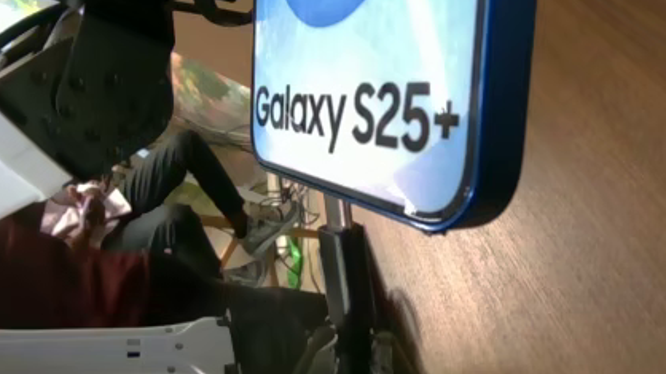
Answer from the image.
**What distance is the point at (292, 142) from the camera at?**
~9.7 centimeters.

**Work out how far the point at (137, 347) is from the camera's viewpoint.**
~36.0 centimeters.

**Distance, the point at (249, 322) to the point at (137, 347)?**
~7.8 centimeters.

